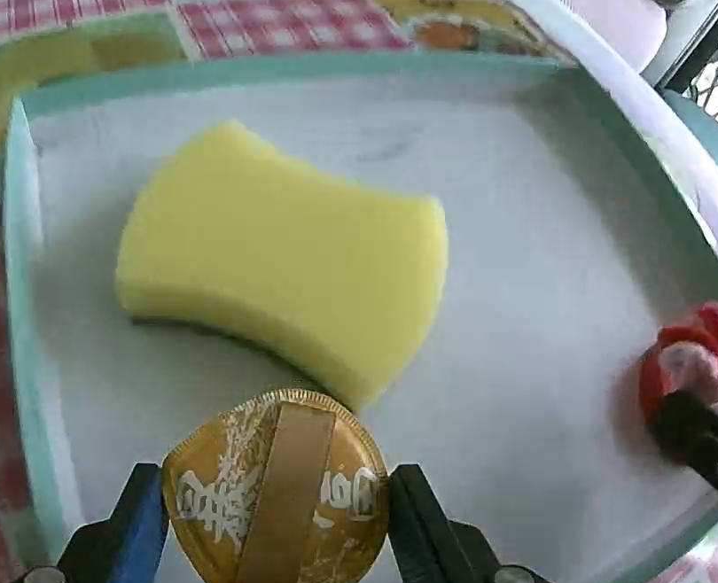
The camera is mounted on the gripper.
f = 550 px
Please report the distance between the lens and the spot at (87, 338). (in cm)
It's 15.8 centimeters away.

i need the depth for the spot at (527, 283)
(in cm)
Somewhere near 21.8 centimeters.

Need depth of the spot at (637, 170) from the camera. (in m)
The camera is 0.263 meters from the spot at (637, 170).

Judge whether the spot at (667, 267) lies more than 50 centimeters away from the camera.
no

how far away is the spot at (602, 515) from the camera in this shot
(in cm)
Roughly 17.7 centimeters from the viewpoint.

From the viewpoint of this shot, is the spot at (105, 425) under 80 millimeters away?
no

